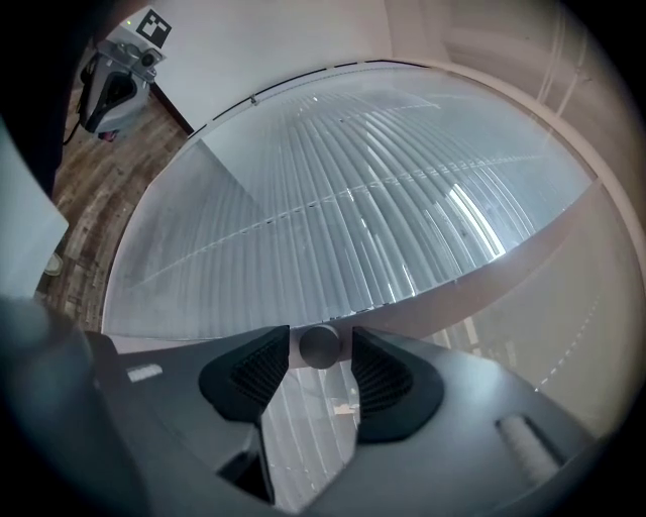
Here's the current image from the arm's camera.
Could you estimate how far pixel (x=290, y=252) is from the camera in inches? Just the number.
Answer: 7.1
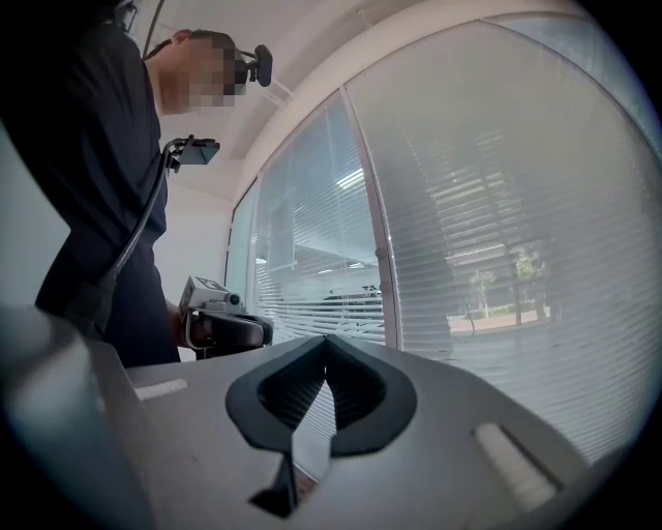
Could you estimate how far pixel (x=267, y=261) is from the camera in inches? Just the number.
Answer: 38.2
